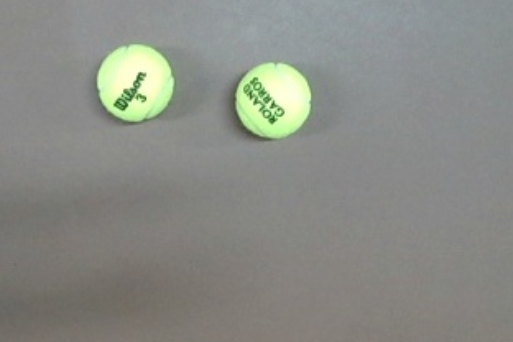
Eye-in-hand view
[request] Before I do anything, I need to know how wide the yellow-green tennis ball at <272, 97> is. Answer in centimeters. Number only.
[reply] 6.5
[request] Depth reading at the yellow-green tennis ball at <272, 97>, in centimeters? Number only.
[reply] 55.2
